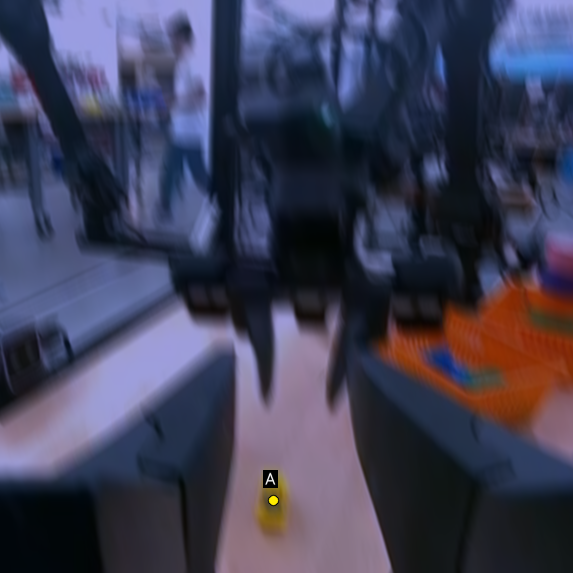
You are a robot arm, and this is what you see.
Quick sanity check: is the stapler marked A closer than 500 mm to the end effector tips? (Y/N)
Y.
